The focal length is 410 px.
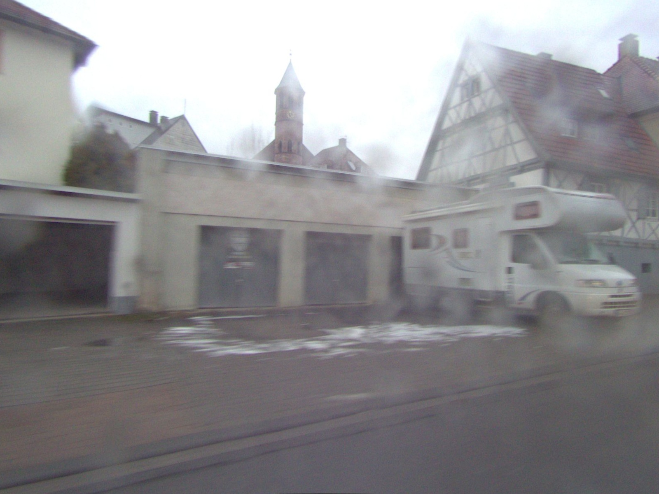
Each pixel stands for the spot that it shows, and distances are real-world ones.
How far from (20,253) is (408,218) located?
12.4m

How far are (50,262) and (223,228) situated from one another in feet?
22.6

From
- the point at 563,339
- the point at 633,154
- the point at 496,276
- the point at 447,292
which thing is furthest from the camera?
the point at 633,154

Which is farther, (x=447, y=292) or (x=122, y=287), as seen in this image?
(x=447, y=292)

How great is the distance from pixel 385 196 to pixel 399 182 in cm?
69

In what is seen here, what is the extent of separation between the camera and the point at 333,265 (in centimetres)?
1272

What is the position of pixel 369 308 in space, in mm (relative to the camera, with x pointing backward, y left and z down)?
(-12305, -1221, 1801)

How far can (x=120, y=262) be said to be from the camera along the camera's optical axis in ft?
31.4

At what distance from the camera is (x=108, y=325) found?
8079 millimetres

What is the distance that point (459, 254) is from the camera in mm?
10520

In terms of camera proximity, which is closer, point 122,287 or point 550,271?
point 550,271

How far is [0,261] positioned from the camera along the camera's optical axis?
12.6 m

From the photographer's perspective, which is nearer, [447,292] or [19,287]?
[447,292]

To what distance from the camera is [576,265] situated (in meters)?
8.10

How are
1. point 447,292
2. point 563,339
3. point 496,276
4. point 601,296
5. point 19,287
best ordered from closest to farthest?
point 563,339 → point 601,296 → point 496,276 → point 447,292 → point 19,287

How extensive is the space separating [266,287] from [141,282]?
335 centimetres

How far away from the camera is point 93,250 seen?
47.7ft

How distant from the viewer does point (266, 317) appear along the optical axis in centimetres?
987

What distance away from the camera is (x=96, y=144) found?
15.3 meters

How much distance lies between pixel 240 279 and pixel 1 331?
5370mm

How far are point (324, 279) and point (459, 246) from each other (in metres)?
4.17

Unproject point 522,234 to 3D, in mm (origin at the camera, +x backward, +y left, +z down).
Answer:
(-8957, -4258, -272)

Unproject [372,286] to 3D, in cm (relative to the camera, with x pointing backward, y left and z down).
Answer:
(-1309, -139, 124)
